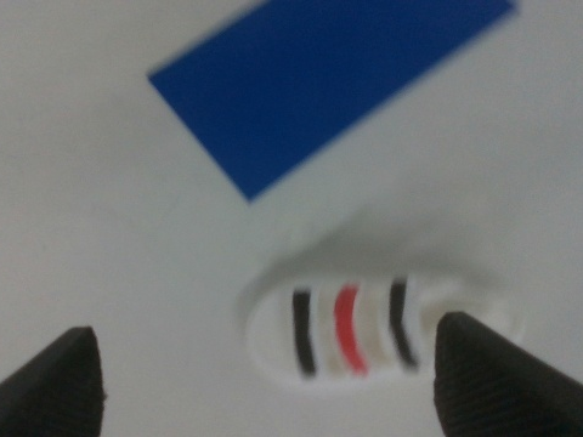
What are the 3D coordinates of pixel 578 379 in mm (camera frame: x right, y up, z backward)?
(142, -80, -285)

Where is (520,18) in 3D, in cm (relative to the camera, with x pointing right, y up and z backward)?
(13.9, 12.2, -34.8)

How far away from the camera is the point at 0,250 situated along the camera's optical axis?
11.75 inches

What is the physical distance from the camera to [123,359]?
285 millimetres

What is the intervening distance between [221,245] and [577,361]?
0.19 meters

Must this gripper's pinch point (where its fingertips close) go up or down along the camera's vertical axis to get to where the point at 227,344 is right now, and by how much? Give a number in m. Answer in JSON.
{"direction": "down", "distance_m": 0.035}

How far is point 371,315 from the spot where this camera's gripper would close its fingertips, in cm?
17.7

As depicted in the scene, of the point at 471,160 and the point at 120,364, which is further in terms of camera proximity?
the point at 471,160

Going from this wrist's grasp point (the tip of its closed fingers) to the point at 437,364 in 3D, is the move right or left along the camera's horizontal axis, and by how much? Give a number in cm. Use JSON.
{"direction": "right", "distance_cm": 3.5}

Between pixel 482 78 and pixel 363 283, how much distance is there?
5.67 inches

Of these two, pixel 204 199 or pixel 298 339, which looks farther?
pixel 204 199

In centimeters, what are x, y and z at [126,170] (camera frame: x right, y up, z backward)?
(-9.5, 2.8, -31.3)

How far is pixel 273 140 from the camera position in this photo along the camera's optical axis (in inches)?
12.59

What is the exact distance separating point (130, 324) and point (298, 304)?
90mm

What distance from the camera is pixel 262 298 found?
29.4 centimetres

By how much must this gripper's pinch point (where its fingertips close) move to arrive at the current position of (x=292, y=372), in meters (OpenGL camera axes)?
(0.004, -0.048, -0.165)

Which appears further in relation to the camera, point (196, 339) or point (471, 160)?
point (471, 160)

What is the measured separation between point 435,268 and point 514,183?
0.221ft

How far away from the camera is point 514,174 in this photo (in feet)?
1.04

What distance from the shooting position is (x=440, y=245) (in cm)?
30.4

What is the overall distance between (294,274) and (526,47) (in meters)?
0.20

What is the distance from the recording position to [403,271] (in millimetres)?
299

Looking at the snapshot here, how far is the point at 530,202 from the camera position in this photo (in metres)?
0.31

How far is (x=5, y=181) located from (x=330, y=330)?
20.3 centimetres

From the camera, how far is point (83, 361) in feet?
0.34
